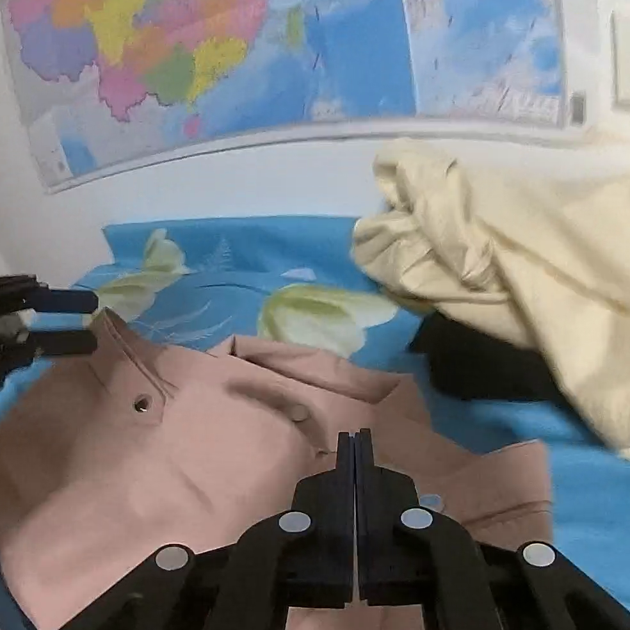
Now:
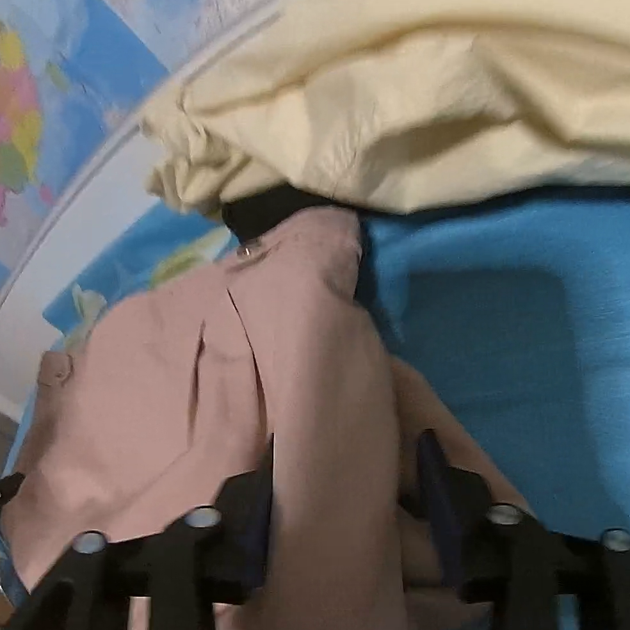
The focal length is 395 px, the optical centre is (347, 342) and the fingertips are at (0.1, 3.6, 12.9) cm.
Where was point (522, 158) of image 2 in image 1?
out of view
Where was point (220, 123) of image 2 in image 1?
[513, 263]
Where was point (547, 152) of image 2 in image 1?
out of view
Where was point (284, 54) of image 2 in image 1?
[626, 280]
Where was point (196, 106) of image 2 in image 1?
[485, 219]
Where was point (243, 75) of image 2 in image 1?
[557, 241]
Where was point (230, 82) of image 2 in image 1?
[537, 231]
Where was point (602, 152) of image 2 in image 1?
out of view
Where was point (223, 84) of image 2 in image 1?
[525, 224]
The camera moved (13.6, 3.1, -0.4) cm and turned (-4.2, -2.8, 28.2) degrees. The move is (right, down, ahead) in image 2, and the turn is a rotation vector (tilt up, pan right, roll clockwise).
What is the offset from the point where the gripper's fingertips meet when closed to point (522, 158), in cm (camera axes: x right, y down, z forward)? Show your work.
In image 1: out of view, so can't triangulate
Depth ≈ 13.8 cm
Right of the camera ≈ 7.2 cm
Down from the camera ≈ -7.6 cm
Offset = (right, down, depth) - fingertips = (7.2, -7.6, 13.8) - (0.1, 3.6, 12.9) = (7.1, -11.2, 0.9) cm
Would closing now pinch that exact spot? no
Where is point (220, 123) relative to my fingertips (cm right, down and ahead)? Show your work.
In image 1: (513, 263)
Lens distortion: too large to triangulate
Depth ≈ 19.2 cm
Right of the camera ≈ -7.2 cm
Down from the camera ≈ -12.5 cm
Offset = (right, down, depth) - fingertips = (-7.2, -12.5, 19.2) - (0.1, 3.6, 12.9) = (-7.3, -16.1, 6.3) cm
Would closing now pinch that exact spot? no
